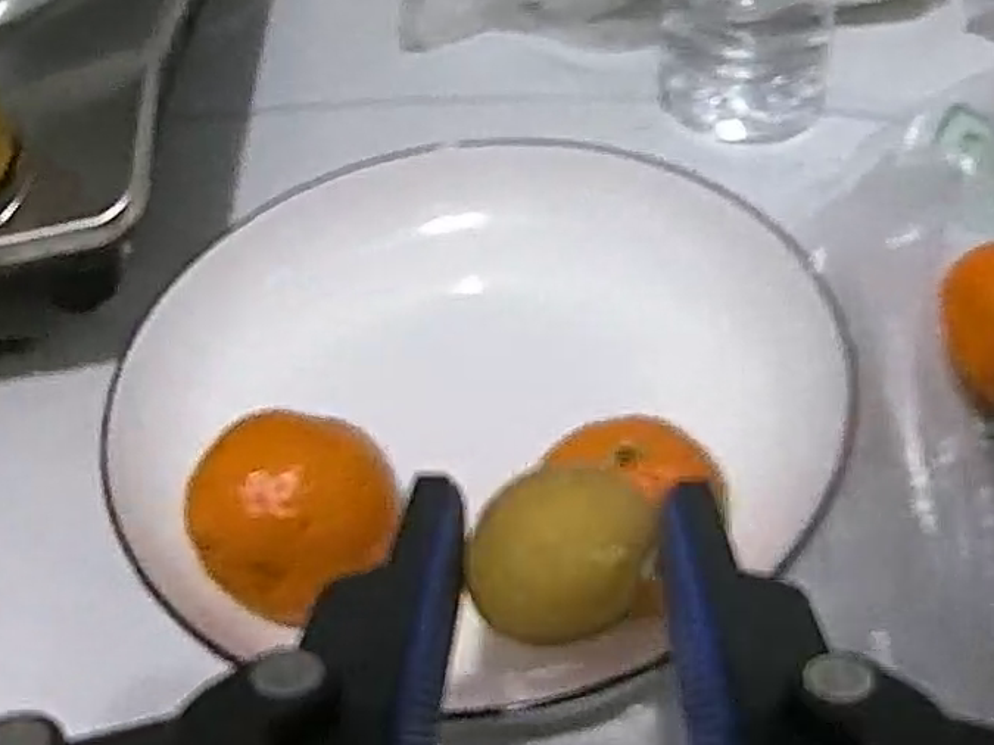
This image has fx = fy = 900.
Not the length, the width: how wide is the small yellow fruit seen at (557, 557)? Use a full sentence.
Measured across, the small yellow fruit seen at (557, 557) comes to 2.2 cm.
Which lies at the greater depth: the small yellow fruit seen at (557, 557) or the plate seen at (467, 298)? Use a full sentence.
As for the small yellow fruit seen at (557, 557) and the plate seen at (467, 298), the farther away is the plate.
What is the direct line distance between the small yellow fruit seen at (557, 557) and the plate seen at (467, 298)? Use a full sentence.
Taking depth into account, the small yellow fruit seen at (557, 557) and the plate seen at (467, 298) are 15.6 cm apart.
